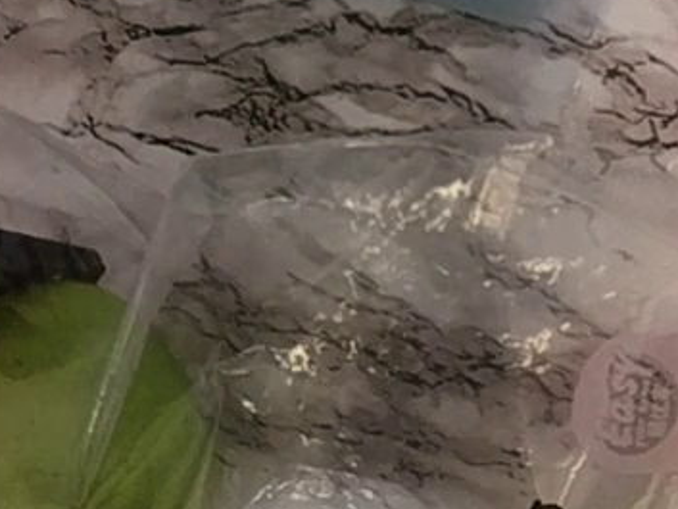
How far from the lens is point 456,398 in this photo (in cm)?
13.8

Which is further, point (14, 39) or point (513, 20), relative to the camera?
point (14, 39)

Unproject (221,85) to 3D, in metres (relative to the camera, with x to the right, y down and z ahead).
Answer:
(-0.028, -0.039, 0.149)

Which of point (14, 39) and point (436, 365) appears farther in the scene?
point (14, 39)

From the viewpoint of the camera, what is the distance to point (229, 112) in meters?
0.149

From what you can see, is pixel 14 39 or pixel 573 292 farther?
pixel 14 39

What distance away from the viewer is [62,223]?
155 millimetres

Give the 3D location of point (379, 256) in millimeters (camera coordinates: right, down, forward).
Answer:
(9, 0, 141)

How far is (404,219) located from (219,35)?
62 mm

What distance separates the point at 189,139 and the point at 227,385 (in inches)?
2.25

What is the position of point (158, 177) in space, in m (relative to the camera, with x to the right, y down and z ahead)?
(-0.043, -0.018, 0.152)

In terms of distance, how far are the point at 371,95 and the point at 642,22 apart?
64 millimetres

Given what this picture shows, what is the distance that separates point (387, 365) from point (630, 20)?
0.094 m

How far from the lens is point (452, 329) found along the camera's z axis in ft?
0.453

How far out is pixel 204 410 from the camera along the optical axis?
148mm

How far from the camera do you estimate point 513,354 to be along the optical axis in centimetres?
13.6

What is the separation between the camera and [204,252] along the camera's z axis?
0.149 metres

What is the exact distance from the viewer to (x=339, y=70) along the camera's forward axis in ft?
0.474

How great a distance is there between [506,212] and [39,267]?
0.093 metres

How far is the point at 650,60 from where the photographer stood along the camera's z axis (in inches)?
5.17

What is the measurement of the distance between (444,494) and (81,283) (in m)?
0.087
